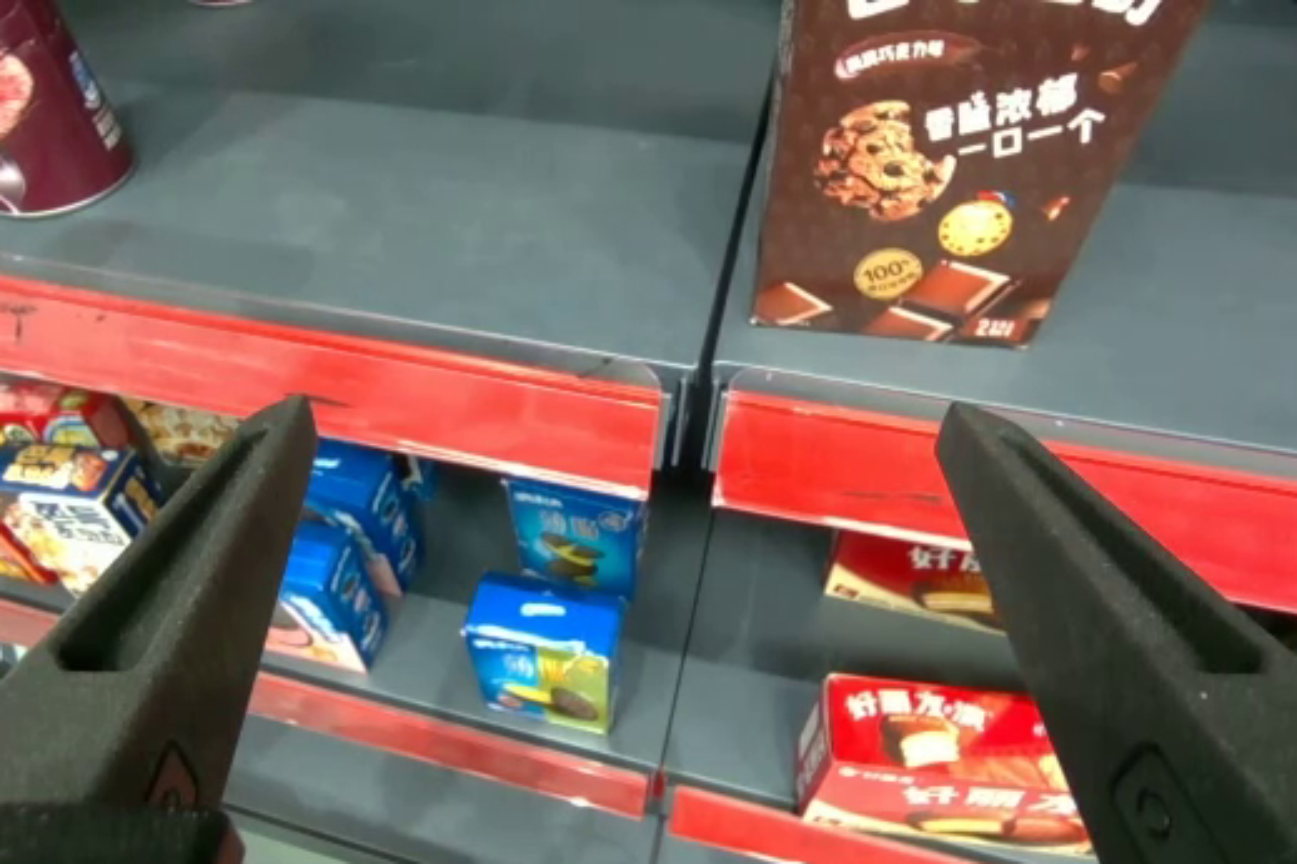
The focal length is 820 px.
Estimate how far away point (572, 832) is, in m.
0.72
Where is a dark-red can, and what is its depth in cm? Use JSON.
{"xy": [8, 96], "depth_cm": 31.4}
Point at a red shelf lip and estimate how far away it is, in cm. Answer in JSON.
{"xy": [524, 421], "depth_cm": 29.4}
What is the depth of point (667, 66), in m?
0.41
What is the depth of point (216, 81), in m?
0.42
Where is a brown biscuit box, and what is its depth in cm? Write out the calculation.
Position in the image: (960, 103)
Opposite edges: (773, 142), (1114, 176)
Span in pixels = sqrt((1114 - 773)^2 + (176 - 142)^2) = 343 px
True span: about 9.7 cm
Distance = focal length * true span / span in pixels = 820 * 9.7 / 343 = 23.2 cm
